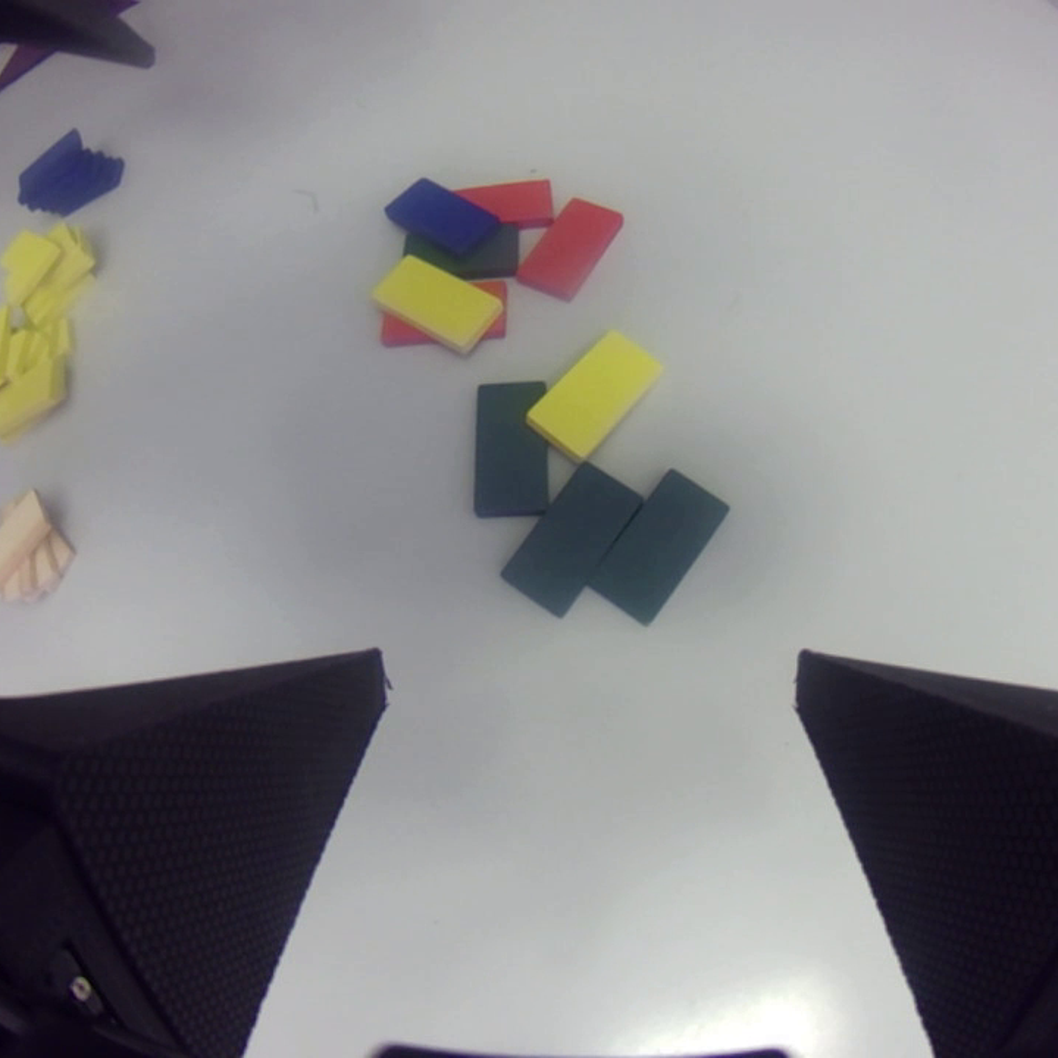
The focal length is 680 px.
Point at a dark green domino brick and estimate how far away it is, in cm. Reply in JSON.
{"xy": [666, 534], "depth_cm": 18.9}
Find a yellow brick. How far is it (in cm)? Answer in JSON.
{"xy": [614, 372], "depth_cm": 20.5}
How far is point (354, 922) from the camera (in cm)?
15.6
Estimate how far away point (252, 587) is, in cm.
19.0
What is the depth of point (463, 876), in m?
0.162
